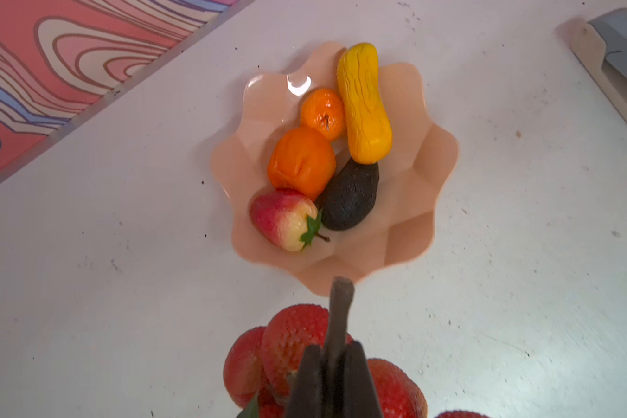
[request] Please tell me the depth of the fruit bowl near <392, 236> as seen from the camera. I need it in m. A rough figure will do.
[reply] It's roughly 0.32 m from the lens.
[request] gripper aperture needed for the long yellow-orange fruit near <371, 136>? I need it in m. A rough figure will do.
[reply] Just about 0.04 m.
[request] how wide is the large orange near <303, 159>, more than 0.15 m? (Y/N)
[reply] N
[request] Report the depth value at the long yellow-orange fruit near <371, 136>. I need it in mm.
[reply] Its depth is about 305 mm.
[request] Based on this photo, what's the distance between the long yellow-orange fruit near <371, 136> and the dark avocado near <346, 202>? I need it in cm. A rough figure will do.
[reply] It's about 7 cm.
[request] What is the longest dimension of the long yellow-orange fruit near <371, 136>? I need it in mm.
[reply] I'd guess 117 mm.
